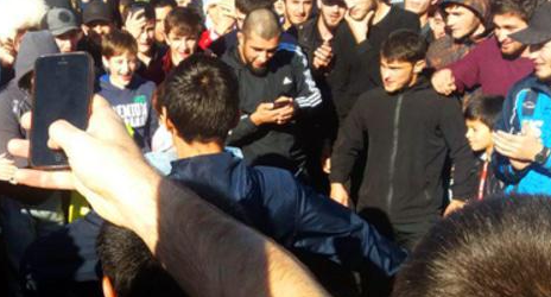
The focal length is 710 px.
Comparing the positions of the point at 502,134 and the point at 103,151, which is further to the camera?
the point at 502,134

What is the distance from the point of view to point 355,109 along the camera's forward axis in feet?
14.9

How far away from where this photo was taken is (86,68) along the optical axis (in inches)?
85.1

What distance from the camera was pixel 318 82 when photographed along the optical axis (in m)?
5.61

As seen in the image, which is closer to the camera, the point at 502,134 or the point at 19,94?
the point at 502,134

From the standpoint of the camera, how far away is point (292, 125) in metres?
4.86

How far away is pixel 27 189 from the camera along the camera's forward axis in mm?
4070

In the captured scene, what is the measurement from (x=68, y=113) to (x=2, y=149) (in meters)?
2.37

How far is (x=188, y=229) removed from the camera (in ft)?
4.20

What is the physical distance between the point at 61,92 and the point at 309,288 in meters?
1.16

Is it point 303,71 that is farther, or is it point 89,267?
point 303,71

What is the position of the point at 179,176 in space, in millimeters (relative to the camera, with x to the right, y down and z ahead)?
(-356, 104, 2677)

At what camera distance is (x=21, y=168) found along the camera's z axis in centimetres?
366

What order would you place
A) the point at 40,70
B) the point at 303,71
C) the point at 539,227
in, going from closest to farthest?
the point at 539,227 < the point at 40,70 < the point at 303,71

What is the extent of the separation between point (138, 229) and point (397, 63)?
10.4 feet

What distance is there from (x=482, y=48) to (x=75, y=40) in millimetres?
2901

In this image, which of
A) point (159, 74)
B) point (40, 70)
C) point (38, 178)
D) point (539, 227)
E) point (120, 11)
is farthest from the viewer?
point (120, 11)

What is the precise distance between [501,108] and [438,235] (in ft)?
10.8

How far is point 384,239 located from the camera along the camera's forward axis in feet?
9.85

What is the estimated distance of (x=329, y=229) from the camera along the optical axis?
2.85 metres

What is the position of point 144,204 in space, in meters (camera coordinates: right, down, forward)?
(-0.25, 0.11, 1.35)

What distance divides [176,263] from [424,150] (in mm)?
3201

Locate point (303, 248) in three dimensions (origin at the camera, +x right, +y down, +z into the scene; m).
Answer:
(0.11, 0.40, 2.86)
